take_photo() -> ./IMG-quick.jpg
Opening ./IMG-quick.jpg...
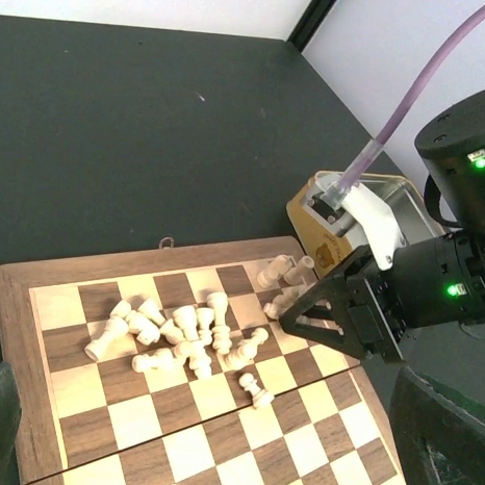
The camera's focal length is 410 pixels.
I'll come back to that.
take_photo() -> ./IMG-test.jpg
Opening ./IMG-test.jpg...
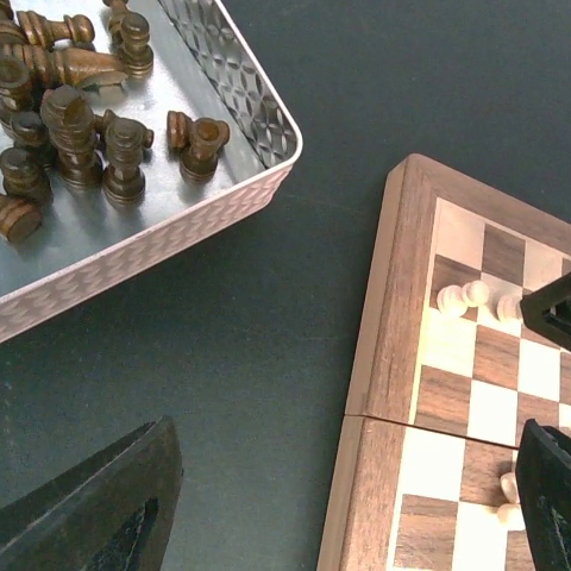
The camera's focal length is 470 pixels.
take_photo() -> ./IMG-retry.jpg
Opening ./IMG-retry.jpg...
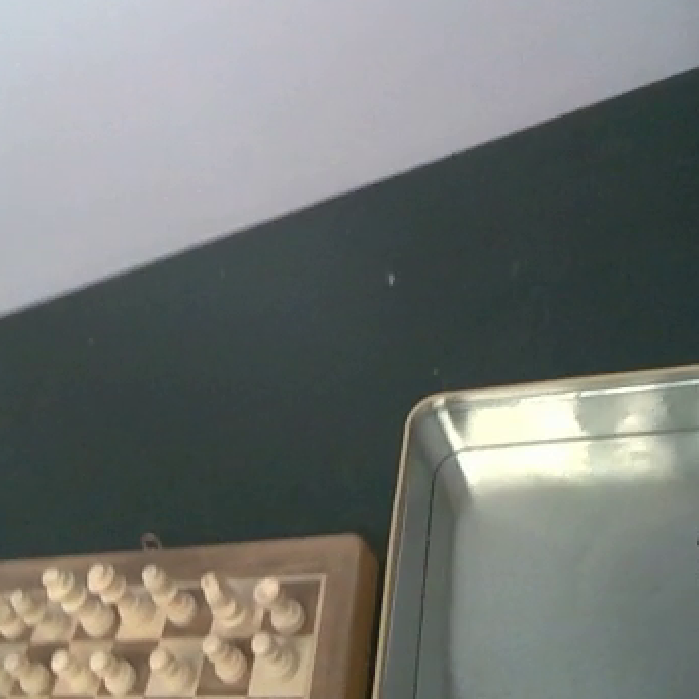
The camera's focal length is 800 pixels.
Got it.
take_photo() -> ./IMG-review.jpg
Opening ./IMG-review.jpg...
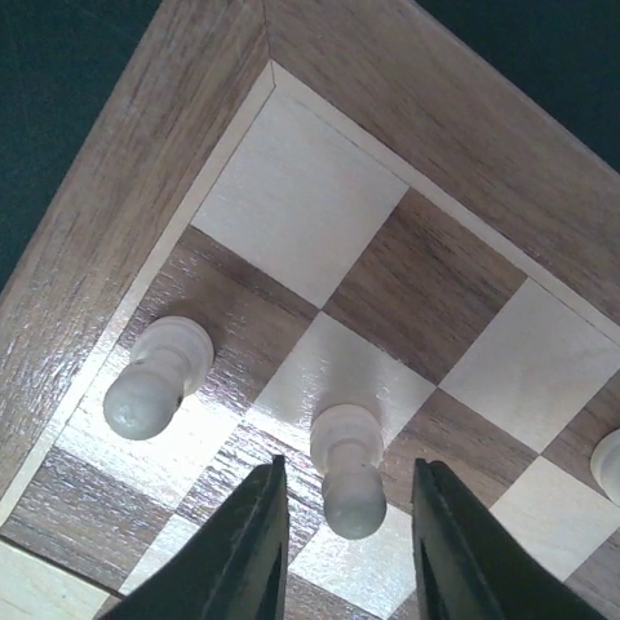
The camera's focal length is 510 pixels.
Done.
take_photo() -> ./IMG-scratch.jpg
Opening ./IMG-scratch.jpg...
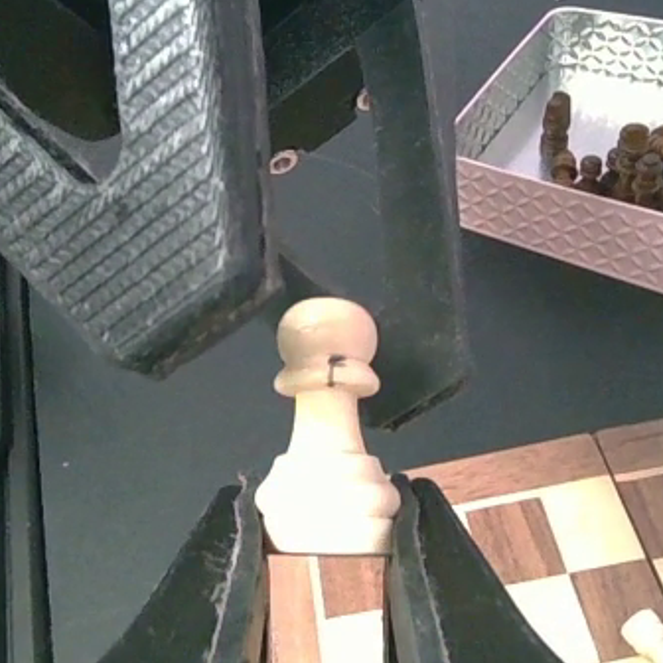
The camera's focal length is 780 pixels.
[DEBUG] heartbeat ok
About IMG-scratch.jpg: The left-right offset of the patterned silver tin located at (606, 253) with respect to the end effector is 14.8 centimeters to the right.
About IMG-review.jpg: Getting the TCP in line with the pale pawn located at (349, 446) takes 0.0 centimeters to the left and 0.4 centimeters up.
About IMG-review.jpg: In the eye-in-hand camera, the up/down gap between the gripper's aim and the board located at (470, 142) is 5.9 centimeters up.
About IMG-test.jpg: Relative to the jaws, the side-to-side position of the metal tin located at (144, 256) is 8.4 centimeters to the left.
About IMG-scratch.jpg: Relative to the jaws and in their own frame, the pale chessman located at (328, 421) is 0.0 centimeters to the right, 1.9 centimeters up and 0.4 centimeters back.
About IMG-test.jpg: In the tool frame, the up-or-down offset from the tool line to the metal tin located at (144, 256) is 0.2 centimeters up.
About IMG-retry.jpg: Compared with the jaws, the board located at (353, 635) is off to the right.
